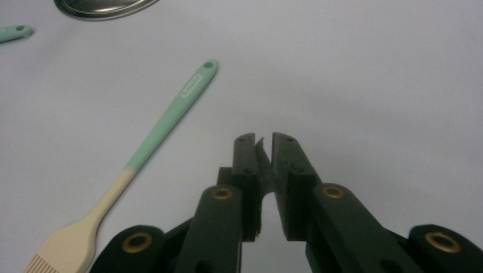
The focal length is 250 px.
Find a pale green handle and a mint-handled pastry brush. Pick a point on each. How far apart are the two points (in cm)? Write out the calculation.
Pale green handle: at (194, 88), depth ≈ 20.0 cm
Mint-handled pastry brush: at (64, 256), depth ≈ 14.5 cm
Gap across the image ≈ 12.9 cm
Depth gap = 20.0 - 14.5 = 5.5 cm
Distance = √(gap across the image² + depth gap²) = √(12.9² + 5.5²) = 14.0 cm
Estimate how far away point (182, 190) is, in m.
0.168
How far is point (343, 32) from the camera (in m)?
0.227
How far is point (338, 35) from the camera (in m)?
0.226
